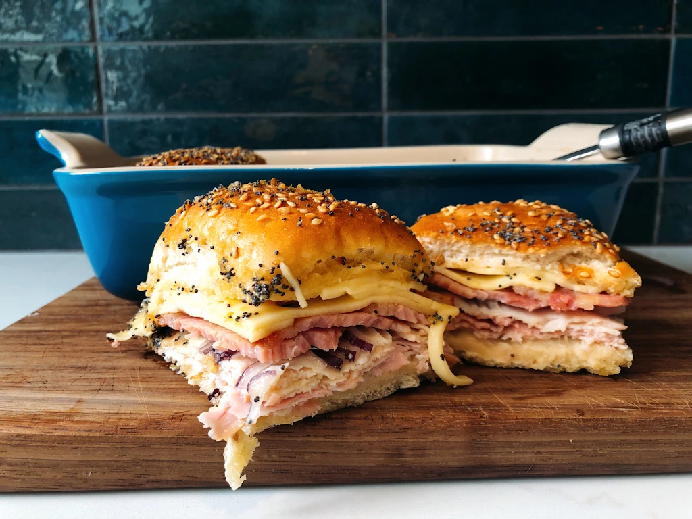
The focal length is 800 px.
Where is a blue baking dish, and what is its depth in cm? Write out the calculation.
Location: (352, 174)
Opposite edges: (69, 203), (634, 170)
Size in pixels = √((634 − 69)² + (203 − 170)²) = 566 px
True size ≈ 24.7 cm
Depth = focal length × true size ÷ size in pixels = 800 × 24.7 ÷ 566 = 34.9 cm
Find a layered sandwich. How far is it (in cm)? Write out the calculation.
Location: (288, 307)
Opposite edges: (144, 299), (455, 315)
Size in pixels = √((455 − 144)² + (315 − 299)²) = 311 px
True size ≈ 10.0 cm
Depth = focal length × true size ÷ size in pixels = 800 × 10.0 ÷ 311 = 25.7 cm
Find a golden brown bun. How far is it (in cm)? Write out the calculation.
Location: (278, 236)
Opposite edges: (157, 242), (421, 245)
Size in pixels = √((421 − 157)² + (245 − 242)²) = 264 px
True size ≈ 8.6 cm
Depth = focal length × true size ÷ size in pixels = 800 × 8.6 ÷ 264 = 26.1 cm
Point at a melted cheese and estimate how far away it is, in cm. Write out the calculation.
Location: (317, 306)
Opposite edges: (142, 306), (453, 317)
Size in pixels = √((453 − 142)² + (317 − 306)²) = 311 px
True size ≈ 10.1 cm
Depth = focal length × true size ÷ size in pixels = 800 × 10.1 ÷ 311 = 26.0 cm
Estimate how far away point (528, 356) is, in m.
0.291
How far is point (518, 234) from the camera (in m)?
0.296
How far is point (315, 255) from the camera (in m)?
0.251
